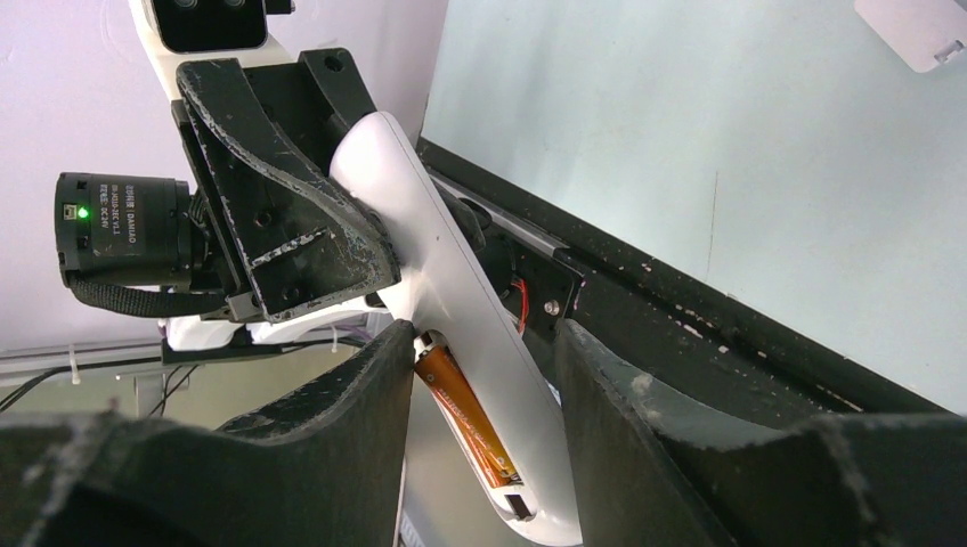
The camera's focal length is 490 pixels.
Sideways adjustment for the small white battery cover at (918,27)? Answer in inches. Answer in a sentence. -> Taken left-right from the claw, the small white battery cover at (918,27) is located 8.5 in to the right.
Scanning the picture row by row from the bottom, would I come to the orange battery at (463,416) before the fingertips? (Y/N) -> Y.
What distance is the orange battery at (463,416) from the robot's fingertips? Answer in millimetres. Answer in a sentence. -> Right now, the orange battery at (463,416) is 26 mm from the gripper tips.
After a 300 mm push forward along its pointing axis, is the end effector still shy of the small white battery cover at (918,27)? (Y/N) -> N.
